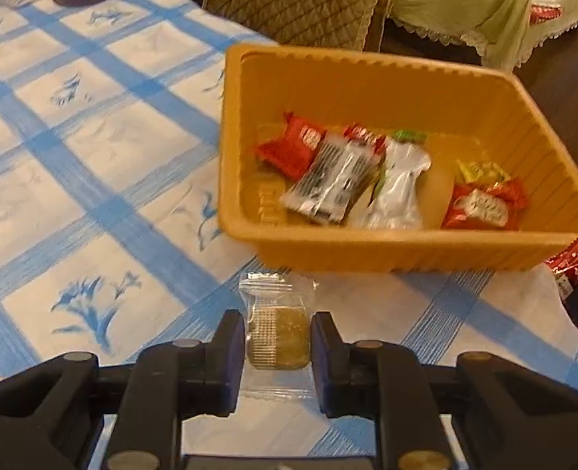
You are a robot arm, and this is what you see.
Query: The silver packet located at (399,186): more than 7 inches from the lens or not? Write 1 for yes and 0 for no.
Result: 1
Query: How far into the scene is the spot at pixel (89,200), counting from the camera (inches)?
Result: 13.9 inches.
Query: Give the depth of the orange tray located at (399,246) relative to the camera. Use inches.
Result: 11.0 inches.
